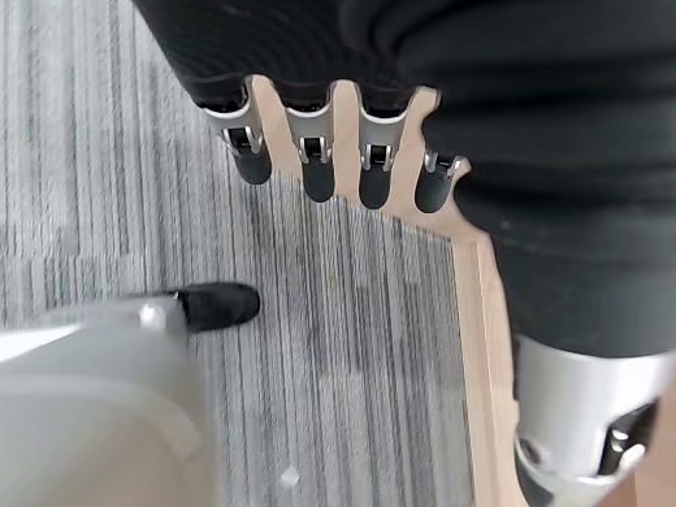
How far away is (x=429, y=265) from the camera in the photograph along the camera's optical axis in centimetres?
69.9

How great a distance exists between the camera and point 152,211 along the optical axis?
1.827 feet

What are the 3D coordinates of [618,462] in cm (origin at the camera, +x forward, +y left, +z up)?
(6.3, -4.6, -3.4)

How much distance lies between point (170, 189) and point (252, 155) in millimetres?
459

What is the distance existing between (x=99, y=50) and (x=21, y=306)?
1.117 feet

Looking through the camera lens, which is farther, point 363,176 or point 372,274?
point 372,274

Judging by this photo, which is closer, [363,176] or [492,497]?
[363,176]

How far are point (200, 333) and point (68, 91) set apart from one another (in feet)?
1.136

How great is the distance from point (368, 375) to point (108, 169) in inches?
18.24

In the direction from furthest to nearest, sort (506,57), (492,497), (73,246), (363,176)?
(492,497), (73,246), (363,176), (506,57)

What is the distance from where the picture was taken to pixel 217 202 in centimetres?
58.7

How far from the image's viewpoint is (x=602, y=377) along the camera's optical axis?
58 mm

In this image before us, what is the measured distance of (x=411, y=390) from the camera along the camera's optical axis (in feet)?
2.144

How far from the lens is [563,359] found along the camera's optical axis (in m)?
0.061

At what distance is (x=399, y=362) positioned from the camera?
2.142 ft

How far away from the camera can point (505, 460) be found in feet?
2.009

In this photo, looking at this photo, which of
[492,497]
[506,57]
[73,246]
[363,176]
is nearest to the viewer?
[506,57]

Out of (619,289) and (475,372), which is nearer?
(619,289)

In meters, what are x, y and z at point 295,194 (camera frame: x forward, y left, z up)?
(0.629, 0.064, 0.088)

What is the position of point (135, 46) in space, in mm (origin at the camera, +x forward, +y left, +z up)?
(583, 268, 273)

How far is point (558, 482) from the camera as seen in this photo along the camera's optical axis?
7.0 cm

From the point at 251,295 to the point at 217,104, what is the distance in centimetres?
47.9

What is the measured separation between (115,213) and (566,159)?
587mm
